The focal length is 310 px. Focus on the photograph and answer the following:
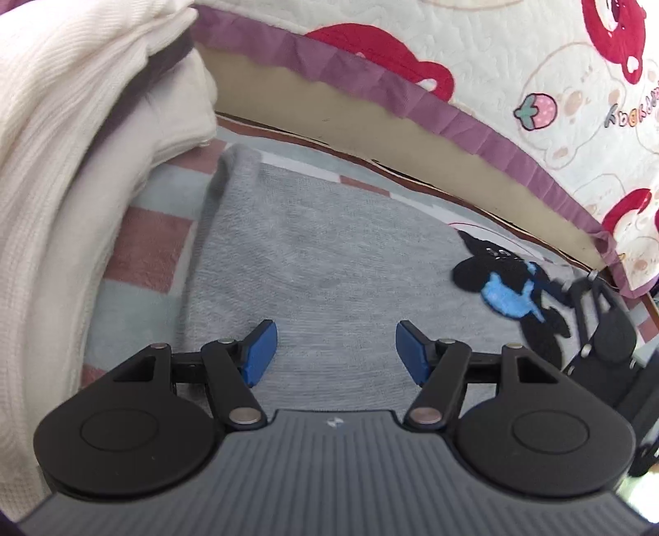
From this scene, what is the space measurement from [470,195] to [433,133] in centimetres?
12.5

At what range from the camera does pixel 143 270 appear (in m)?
0.157

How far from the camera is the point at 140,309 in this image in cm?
14.2

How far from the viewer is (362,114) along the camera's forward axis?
0.339m

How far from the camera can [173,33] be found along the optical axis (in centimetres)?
12.8

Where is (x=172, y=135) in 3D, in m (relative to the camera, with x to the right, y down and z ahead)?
(-0.123, -0.095, 0.199)

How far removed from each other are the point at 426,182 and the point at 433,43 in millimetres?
193

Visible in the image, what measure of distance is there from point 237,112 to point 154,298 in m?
0.259

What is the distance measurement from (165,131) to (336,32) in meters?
0.206

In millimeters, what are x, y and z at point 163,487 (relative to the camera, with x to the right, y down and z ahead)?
(-30, 39, 36)

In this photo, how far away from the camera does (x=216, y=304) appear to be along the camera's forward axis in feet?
0.468

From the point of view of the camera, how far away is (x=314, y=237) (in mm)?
208

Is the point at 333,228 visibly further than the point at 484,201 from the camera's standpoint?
No

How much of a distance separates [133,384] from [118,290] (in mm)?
106

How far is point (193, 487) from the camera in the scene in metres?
0.038

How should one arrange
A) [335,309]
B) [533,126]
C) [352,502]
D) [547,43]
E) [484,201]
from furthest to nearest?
[484,201]
[533,126]
[547,43]
[335,309]
[352,502]

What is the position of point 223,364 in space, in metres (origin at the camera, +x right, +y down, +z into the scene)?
(-0.032, 0.030, 0.082)

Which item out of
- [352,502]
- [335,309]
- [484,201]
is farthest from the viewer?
[484,201]

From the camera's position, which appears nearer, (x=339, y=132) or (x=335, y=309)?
(x=335, y=309)

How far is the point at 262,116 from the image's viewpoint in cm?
32.8

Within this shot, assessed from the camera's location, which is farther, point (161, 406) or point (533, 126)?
point (533, 126)

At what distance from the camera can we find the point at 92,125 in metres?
0.091

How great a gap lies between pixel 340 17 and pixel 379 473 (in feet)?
1.166
